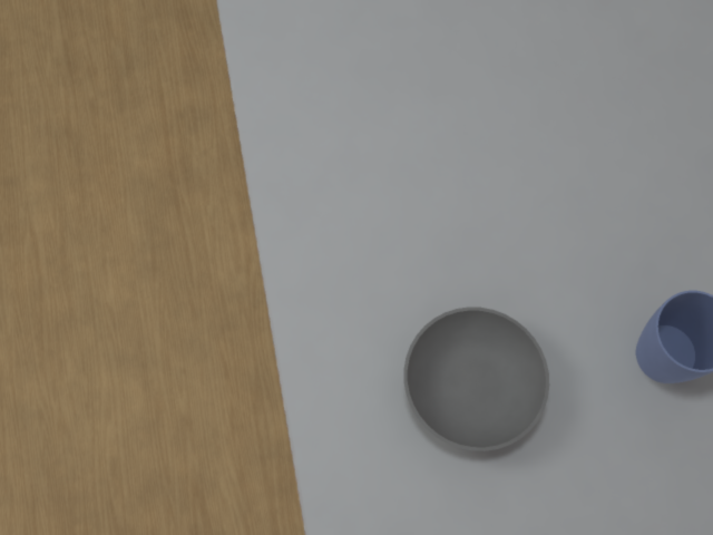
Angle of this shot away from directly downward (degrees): 19
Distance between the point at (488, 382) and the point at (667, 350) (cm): 15.9
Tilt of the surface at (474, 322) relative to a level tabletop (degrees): 54
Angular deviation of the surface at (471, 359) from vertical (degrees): 90
